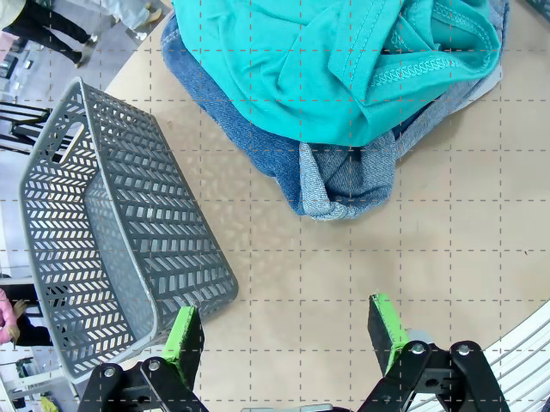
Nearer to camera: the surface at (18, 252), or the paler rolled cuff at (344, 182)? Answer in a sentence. When the surface at (18, 252) and the paler rolled cuff at (344, 182) are compared by distance to the camera, the closer is the paler rolled cuff at (344, 182).
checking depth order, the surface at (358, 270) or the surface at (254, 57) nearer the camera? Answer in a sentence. Between the surface at (358, 270) and the surface at (254, 57), the one that comes first in depth is the surface at (254, 57).
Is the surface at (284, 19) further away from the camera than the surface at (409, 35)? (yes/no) Yes.
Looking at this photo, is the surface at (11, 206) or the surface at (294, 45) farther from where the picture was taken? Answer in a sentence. Between the surface at (11, 206) and the surface at (294, 45), the one lying at greater depth is the surface at (11, 206).
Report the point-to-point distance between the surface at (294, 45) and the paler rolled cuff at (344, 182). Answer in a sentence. The vector from the surface at (294, 45) to the paler rolled cuff at (344, 182) has a length of 0.096 meters.
